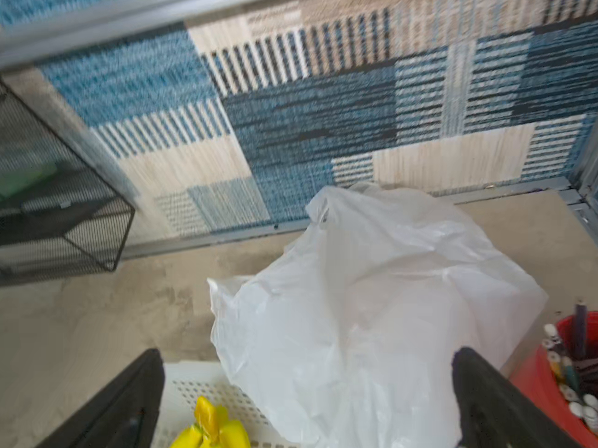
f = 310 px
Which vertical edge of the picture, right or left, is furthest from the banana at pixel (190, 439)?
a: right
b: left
a

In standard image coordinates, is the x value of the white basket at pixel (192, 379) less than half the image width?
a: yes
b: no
a

